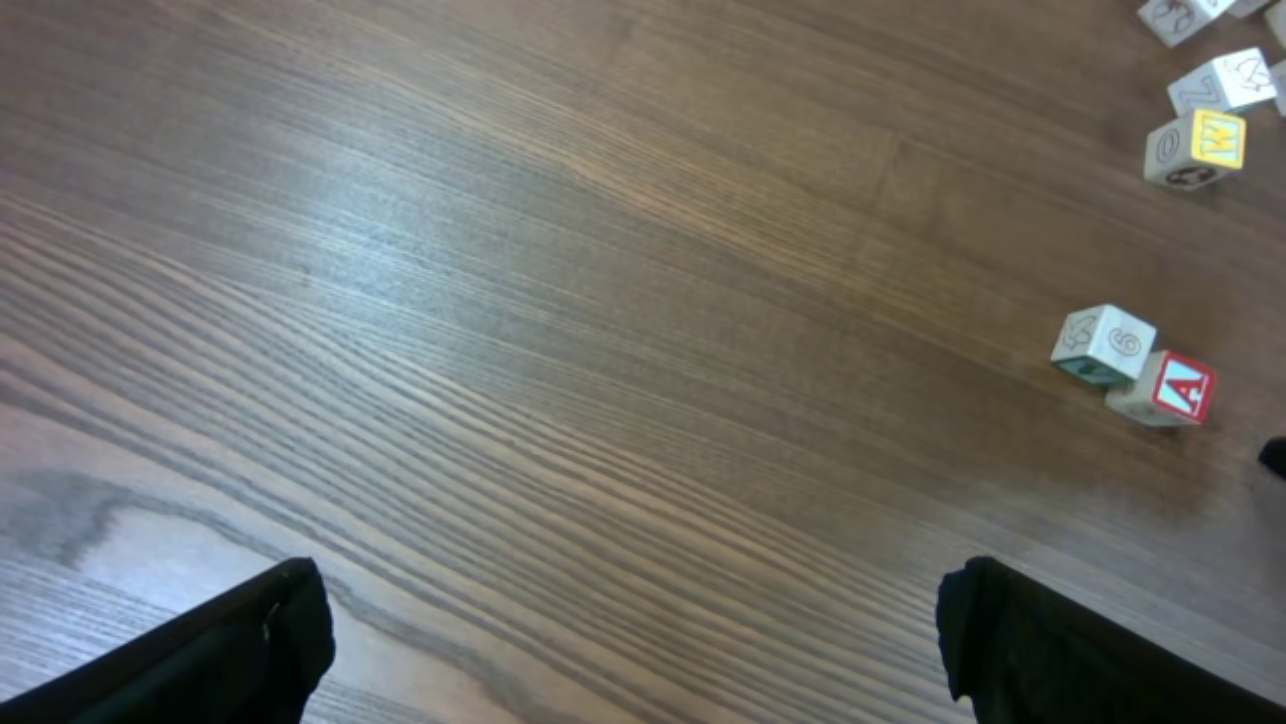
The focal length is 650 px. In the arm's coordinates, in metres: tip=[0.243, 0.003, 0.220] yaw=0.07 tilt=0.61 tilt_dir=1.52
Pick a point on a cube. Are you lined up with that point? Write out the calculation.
Cube: pixel (1106, 340)
Going straight down, the gripper lands at: (603, 501)
Offset right in the image ≈ 0.253 m
Offset up in the image ≈ 0.081 m
Image right, in the arm's axes = (cos(yaw), sin(yaw)) = (cos(0.07), sin(0.07)) = (0.998, 0.070)
Image up, in the arm's axes = (-sin(yaw), cos(yaw)) = (-0.070, 0.998)
Move = offset right × image right + offset up × image up = 0.253 × (0.998, 0.070) + 0.081 × (-0.070, 0.998) = (0.247, 0.099) m
Goal = tip + move = (0.243, 0.003) + (0.247, 0.099) = (0.490, 0.102) m
Distance to move = √(0.247² + 0.099²) = 0.266 m
Lined up (within 0.02 m)? 0.266 ≥ 0.02, so no
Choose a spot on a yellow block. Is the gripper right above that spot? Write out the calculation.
Yellow block: pixel (1216, 127)
Going straight down, the gripper lands at: (603, 501)
Offset right in the image ≈ 0.327 m
Offset up in the image ≈ 0.200 m
Image right, in the arm's axes = (cos(yaw), sin(yaw)) = (cos(0.07), sin(0.07)) = (0.998, 0.070)
Image up, in the arm's axes = (-sin(yaw), cos(yaw)) = (-0.070, 0.998)
Move = offset right × image right + offset up × image up = 0.327 × (0.998, 0.070) + 0.200 × (-0.070, 0.998) = (0.312, 0.222) m
Goal = tip + move = (0.243, 0.003) + (0.312, 0.222) = (0.555, 0.225) m
Distance to move = √(0.312² + 0.222²) = 0.383 m
Lined up (within 0.02 m)? 0.383 ≥ 0.02, so no
